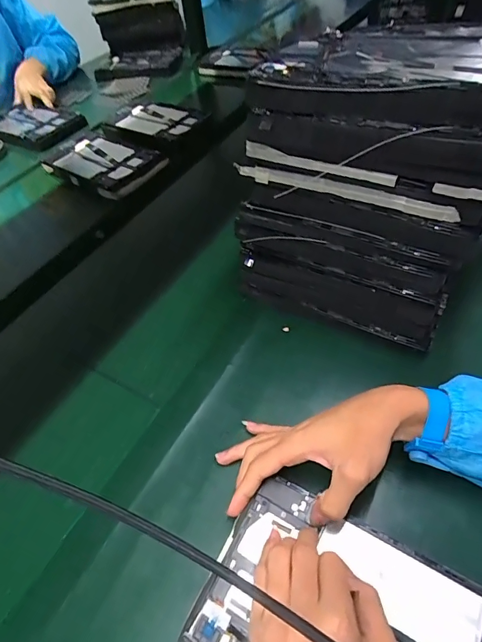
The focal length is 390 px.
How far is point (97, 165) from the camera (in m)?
0.824
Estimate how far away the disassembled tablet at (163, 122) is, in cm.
92.1
